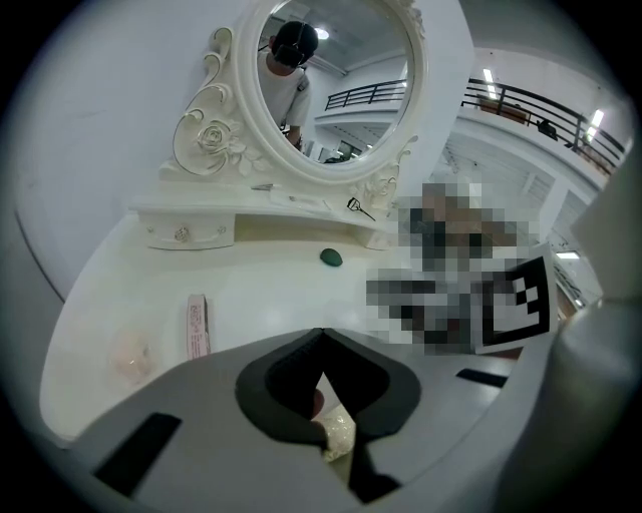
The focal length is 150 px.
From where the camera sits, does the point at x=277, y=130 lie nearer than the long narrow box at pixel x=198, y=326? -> No
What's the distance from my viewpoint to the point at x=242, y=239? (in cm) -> 30.2 cm
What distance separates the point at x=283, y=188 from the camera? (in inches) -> 13.8 in
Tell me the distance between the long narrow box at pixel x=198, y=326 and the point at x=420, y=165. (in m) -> 0.807 m
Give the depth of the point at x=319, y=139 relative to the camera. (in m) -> 4.851 m
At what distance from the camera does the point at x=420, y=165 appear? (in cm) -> 51.1 cm
